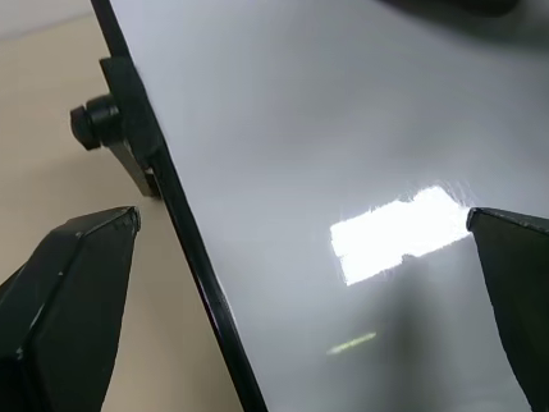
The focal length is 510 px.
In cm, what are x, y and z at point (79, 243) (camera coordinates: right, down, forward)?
(-2.9, 0.6, 7.6)

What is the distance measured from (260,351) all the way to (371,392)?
1.05 inches

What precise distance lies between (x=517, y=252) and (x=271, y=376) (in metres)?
0.059

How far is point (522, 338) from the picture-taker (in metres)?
0.087

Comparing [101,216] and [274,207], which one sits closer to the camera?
[101,216]

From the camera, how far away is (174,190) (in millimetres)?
129

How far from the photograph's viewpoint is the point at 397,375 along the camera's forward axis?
11.7 cm

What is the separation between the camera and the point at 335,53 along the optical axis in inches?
5.66

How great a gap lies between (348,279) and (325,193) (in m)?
0.022

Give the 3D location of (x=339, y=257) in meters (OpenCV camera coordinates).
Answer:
(0.016, 0.013, 0.125)

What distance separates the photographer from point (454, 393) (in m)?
0.117

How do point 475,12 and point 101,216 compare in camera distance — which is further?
point 475,12

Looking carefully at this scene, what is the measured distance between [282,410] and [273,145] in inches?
2.54

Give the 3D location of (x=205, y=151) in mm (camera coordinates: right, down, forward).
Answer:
(-18, -14, 133)

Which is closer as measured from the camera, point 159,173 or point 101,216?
point 101,216

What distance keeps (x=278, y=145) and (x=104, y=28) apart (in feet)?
0.205

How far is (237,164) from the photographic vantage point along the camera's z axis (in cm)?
13.2

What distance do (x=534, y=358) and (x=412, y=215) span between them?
5.1 centimetres

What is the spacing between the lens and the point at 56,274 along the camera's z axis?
0.069 meters

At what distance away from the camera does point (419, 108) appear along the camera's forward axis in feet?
0.455

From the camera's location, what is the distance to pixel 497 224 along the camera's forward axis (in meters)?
0.097
